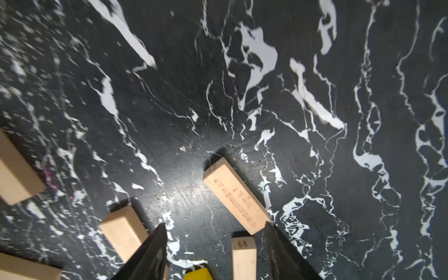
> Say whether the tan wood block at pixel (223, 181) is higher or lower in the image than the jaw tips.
higher
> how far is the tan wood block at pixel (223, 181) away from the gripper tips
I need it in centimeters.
approx. 4.6cm
